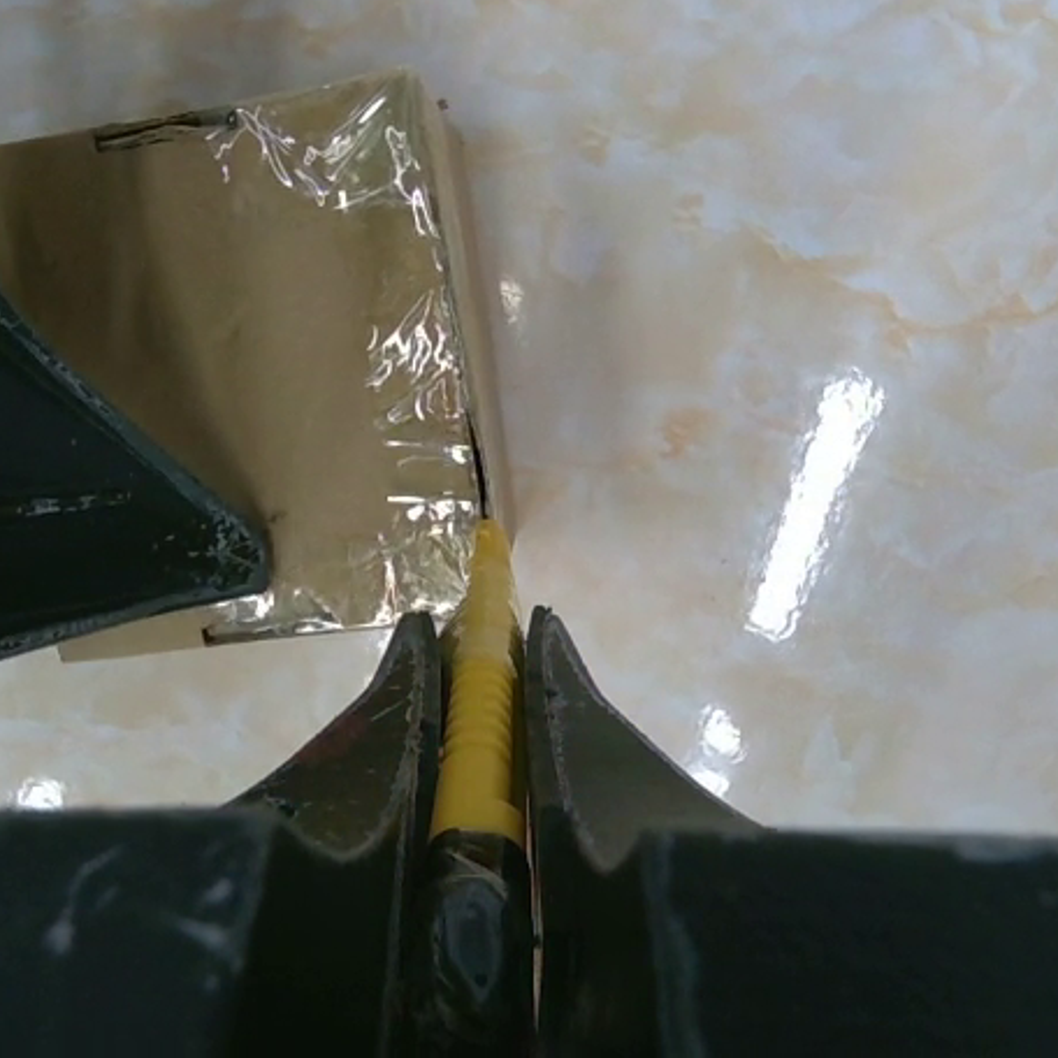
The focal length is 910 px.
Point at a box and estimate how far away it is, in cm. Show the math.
Position in the image: (251, 270)
Endpoints: (188, 114), (286, 634)
Apparent size = √((286 − 188)² + (634 − 114)²) = 529 px
Physical size ≈ 10.9 cm
Depth = focal length × physical size / apparent size = 910 × 10.9 / 529 = 18.8 cm
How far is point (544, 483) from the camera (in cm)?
25.2
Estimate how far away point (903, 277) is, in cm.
23.5
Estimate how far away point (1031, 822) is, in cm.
26.7
